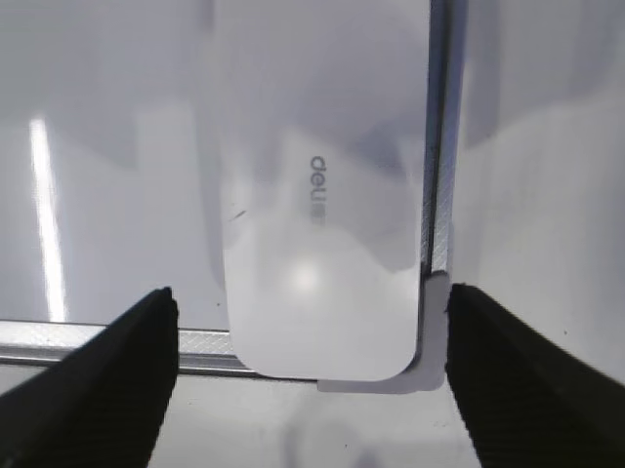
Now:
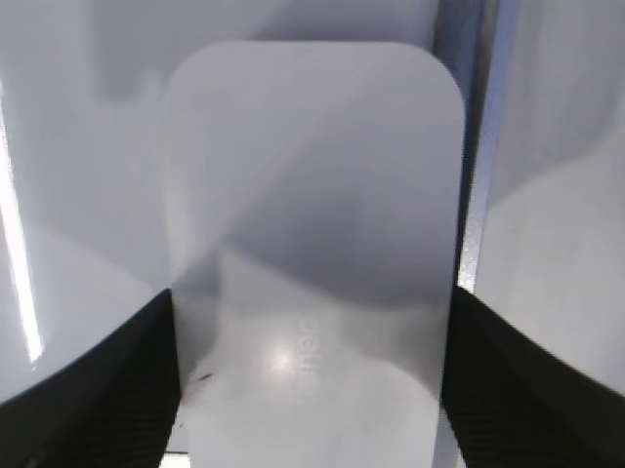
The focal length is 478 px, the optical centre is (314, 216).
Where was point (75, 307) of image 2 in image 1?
[135, 208]
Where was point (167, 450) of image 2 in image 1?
[206, 329]
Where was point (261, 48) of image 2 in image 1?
out of view
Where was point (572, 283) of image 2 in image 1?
[552, 184]
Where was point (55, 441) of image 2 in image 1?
on the gripper
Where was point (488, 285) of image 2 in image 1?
[478, 187]
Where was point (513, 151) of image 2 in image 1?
[492, 66]
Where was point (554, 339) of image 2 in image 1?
[540, 238]
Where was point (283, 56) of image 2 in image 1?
out of view
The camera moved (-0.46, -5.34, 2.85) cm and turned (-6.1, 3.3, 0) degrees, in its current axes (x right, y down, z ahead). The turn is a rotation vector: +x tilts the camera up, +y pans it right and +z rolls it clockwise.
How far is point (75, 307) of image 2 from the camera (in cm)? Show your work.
In image 1: (135, 208)
Lens distortion: small
Corrected for the turn = (135, 208) rotated by (6.1, -3.3, 0) degrees = (101, 156)
Shift in y = 156 − 307 = -151 px
Pixels from centre = 156 − 216 = -60 px
Depth = (focal length × move down − pixels from centre × move ahead) ÷ shift = (478 × (-5.34) − (-60) × 2.85) ÷ (-151) = (-2552.52 − (-171)) ÷ (-151) = -2381.52 ÷ (-151) = 15.8 cm
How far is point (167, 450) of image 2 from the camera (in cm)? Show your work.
In image 1: (206, 329)
Lens distortion: small
Corrected for the turn = (206, 329) rotated by (6.1, -3.3, 0) degrees = (179, 278)
Shift in y = 278 − 450 = -172 px
Pixels from centre = 278 − 216 = 62 px
Depth = (focal length × move down − pixels from centre × move ahead) ÷ shift = (478 × (-5.34) − 62 × 2.85) ÷ (-172) = (-2552.52 − 176.7) ÷ (-172) = -2729.22 ÷ (-172) = 15.9 cm
